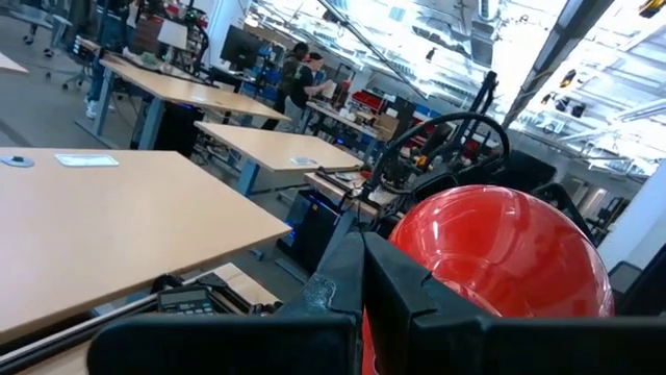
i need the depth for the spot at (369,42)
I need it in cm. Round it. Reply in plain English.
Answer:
I'd say 531 centimetres.
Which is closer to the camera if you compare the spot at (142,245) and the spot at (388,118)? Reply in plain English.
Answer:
The spot at (142,245) sits closer.
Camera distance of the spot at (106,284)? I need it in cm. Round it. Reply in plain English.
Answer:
Close to 75 centimetres.
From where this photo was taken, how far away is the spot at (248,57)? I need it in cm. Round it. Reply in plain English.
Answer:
It's about 451 centimetres away.
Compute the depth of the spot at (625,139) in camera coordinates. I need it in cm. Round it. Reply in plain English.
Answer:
I'd estimate 425 centimetres.
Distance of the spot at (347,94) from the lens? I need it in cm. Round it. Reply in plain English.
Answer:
Looks like 512 centimetres.
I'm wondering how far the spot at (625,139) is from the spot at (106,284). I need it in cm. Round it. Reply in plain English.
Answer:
~555 centimetres
